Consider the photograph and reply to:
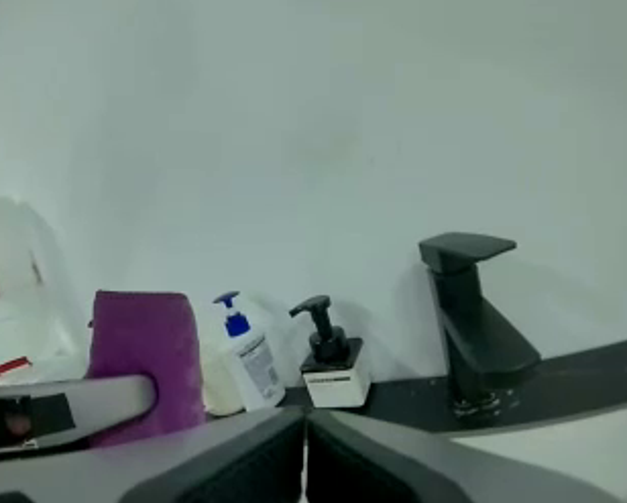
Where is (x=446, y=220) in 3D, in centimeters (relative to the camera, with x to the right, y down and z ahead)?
(15.0, -3.5, 33.1)

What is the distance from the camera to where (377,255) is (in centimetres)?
36.6

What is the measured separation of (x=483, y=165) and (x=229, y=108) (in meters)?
0.32

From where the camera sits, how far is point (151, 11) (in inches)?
15.28

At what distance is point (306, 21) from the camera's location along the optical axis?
325 millimetres

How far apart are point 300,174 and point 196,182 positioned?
0.539ft

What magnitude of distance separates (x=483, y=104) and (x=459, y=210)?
4.62 inches

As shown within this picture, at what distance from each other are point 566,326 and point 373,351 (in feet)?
0.81

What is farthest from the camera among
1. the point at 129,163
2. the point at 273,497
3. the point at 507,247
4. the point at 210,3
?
the point at 129,163

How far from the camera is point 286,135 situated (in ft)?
1.21

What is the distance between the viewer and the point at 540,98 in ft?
0.87

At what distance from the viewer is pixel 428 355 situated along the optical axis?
373 mm

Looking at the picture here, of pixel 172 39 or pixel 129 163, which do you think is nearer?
pixel 172 39

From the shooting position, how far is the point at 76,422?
0.12 metres

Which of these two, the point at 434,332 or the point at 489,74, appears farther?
the point at 434,332

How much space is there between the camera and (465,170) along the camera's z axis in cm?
31.1

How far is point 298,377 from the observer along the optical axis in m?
0.44

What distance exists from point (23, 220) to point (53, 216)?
0.18m

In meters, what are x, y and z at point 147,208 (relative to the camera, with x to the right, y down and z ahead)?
(-0.277, -0.073, 0.472)

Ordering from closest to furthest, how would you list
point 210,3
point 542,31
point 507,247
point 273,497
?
point 273,497 → point 507,247 → point 542,31 → point 210,3

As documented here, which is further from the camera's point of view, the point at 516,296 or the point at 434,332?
the point at 434,332

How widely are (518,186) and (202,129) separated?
1.331 ft

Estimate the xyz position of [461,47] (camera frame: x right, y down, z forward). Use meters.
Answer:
(0.159, -0.218, 0.279)
